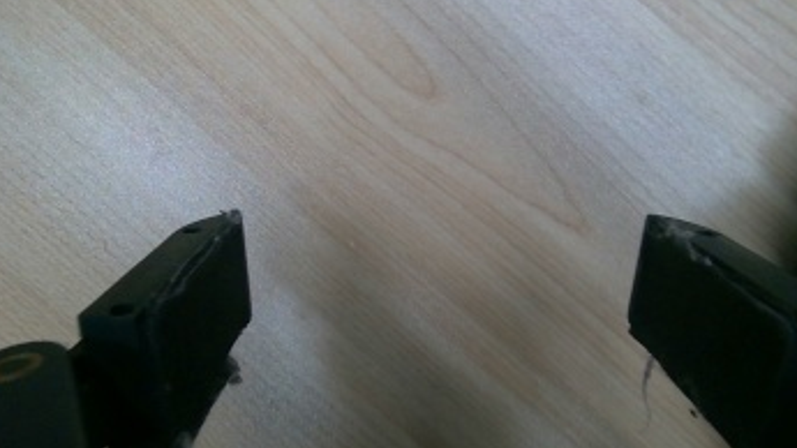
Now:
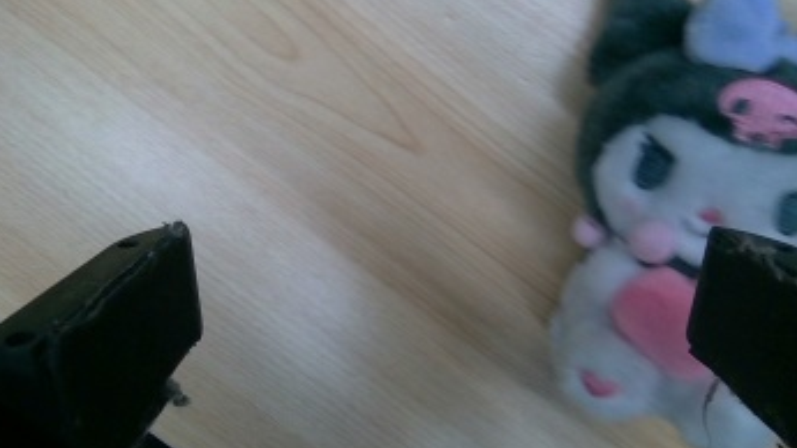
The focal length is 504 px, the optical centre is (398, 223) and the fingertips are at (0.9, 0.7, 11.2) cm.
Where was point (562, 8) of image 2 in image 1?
out of view
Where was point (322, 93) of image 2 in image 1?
[464, 144]
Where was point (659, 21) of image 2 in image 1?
out of view
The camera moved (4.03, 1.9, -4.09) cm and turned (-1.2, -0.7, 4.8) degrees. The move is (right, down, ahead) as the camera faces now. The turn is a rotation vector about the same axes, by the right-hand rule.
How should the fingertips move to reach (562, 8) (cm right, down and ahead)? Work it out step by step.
Match in image 1: out of view, so can't triangulate
Estimated depth ≈ 15.5 cm
Right of the camera = (x - centre x) × depth / focal length = (562 - 398) × 15.5 / 504 = 5.0 cm
Down from the camera = (y - centre y) × depth / focal length = (8 - 223) × 15.5 / 504 = -6.6 cm
Offset = (right, down, depth) - fingertips = (5.0, -6.6, 15.5) - (0.9, 0.7, 11.2) = (4.1, -7.3, 4.3) cm
Between the fingers? no
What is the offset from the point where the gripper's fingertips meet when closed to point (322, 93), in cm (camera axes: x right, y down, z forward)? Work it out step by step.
Match in image 1: (464, 144)
Lens distortion: small
With the camera's turn undone = (464, 144) rotated by (1.2, 0.7, -4.8) degrees = (463, 127)
Parallax in x = 463 - 322 = 141 px
Pixels from centre = 463 - 398 = 65 px
Depth = (focal length × move right - pixels from centre × move ahead) / parallax = (504 × 4.03 - 65 × (-4.09)) / 141 = (2031.12 - (-265.85)) / 141 = 2296.97 / 141 = 16.3 cm
Right of the camera = (x - centre x) × depth / focal length = (322 - 398) × 16.3 / 504 = -2.5 cm
Down from the camera = (y - centre y) × depth / focal length = (93 - 223) × 16.3 / 504 = -4.2 cm
Offset = (right, down, depth) - fingertips = (-2.5, -4.2, 16.3) - (0.9, 0.7, 11.2) = (-3.4, -4.9, 5.1) cm
Between the fingers? no
